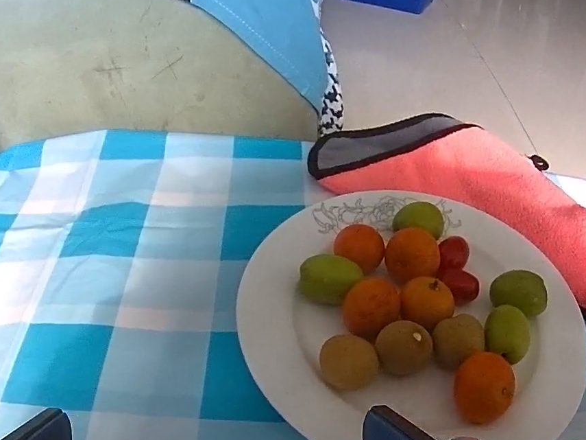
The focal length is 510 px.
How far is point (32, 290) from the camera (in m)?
0.323
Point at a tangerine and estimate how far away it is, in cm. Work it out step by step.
Position in the image: (371, 304)
Edges: (346, 327), (395, 286)
Size in pixels = √((395 − 346)² + (327 − 286)²) = 64 px
Real size ≈ 3.4 cm
Distance from the camera = focal length × real size ÷ size in pixels = 510 × 3.4 ÷ 64 = 27.1 cm
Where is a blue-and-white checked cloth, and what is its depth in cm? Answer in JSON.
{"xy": [74, 276], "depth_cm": 32.6}
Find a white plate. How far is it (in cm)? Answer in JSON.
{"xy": [284, 329], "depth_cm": 27.1}
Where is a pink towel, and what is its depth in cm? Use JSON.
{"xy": [440, 156], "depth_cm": 34.5}
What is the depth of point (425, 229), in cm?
29.0
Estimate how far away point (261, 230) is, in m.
0.346
